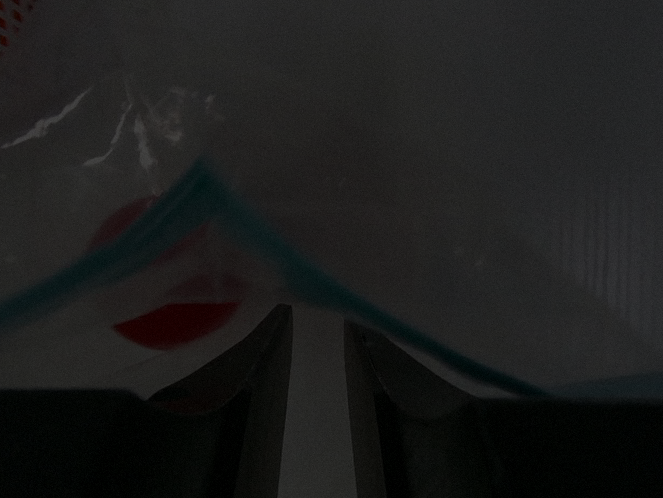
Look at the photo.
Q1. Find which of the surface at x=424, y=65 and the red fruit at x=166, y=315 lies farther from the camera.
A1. surface at x=424, y=65

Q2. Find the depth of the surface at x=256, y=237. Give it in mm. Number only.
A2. 223

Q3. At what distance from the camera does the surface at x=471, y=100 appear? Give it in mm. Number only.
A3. 217

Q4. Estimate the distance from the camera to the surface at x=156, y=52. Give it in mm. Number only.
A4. 265

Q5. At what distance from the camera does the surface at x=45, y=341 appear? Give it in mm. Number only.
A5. 267

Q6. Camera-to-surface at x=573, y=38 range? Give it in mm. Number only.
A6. 201

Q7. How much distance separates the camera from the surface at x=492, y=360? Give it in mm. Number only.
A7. 220

